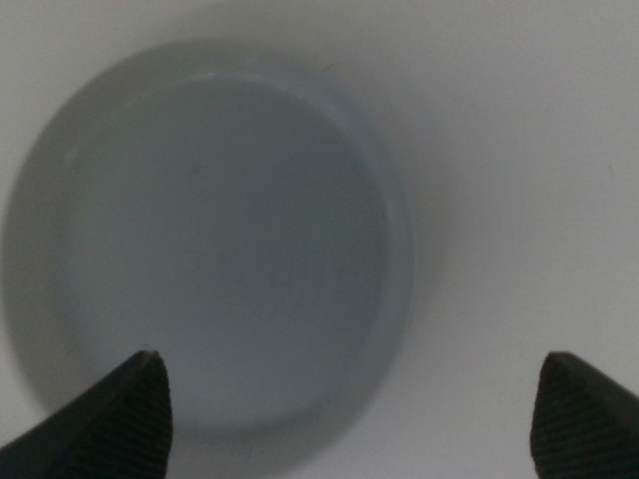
Question: Under 4.4 in from the camera, the grey bowl near column 213, row 240? Return a boolean.
Answer: false

Question: By how much does the camera's distance to the spot at pixel column 293, row 331 exceed its distance to the spot at pixel column 561, row 385? I need it in inches. Tell me briefly.
Answer: 6.1 in behind.

Question: Can you estimate how far the grey bowl near column 213, row 240 is from the spot at pixel column 523, row 427? I need it in inches. Tell me briefly.
Answer: Around 6.0 in.

Question: Measure how far the spot at pixel column 205, row 218 and the spot at pixel column 293, row 331 are from each other. I need it in inches. Tell me briefly.
Answer: They're about 2.6 in apart.

Question: What distance separates the spot at pixel column 565, row 449 from the camera? I need it in inches. Tell me briefly.
Answer: It's 4.1 in away.

Question: Are the camera and the spot at pixel column 196, row 173 separated by more than 23 in? Return a boolean.
Answer: false

Question: Find the depth of the spot at pixel column 63, row 322. I need it in inches. Tell me briefly.
Answer: Its depth is about 11.2 in.

Question: Let me know the depth of the spot at pixel column 523, row 427. I need it in inches. Tell me briefly.
Answer: The camera is 9.6 in from the spot at pixel column 523, row 427.

